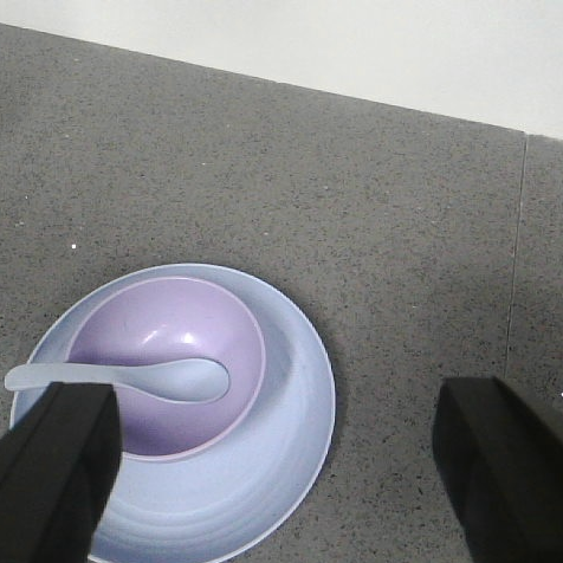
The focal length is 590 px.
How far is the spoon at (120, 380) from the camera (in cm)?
38.6
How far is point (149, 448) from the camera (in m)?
0.37
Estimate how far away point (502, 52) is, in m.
0.55
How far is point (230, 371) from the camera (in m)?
0.43
